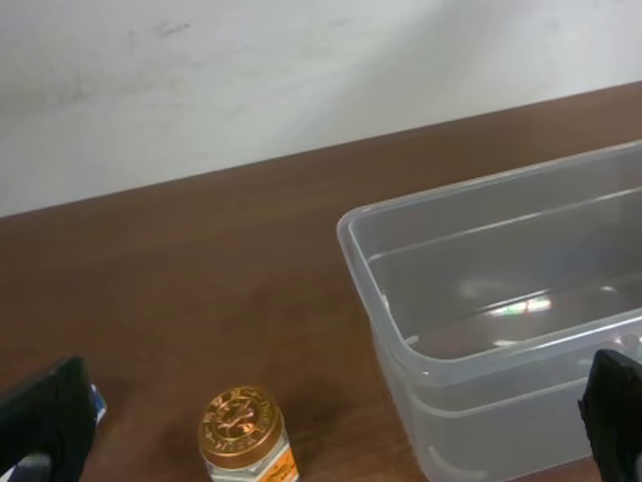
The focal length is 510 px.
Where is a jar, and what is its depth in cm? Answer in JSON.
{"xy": [242, 432], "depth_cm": 23.2}
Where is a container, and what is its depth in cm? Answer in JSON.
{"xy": [521, 264], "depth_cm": 33.9}
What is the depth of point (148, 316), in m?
0.40
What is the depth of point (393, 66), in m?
0.61
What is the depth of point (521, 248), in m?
0.33
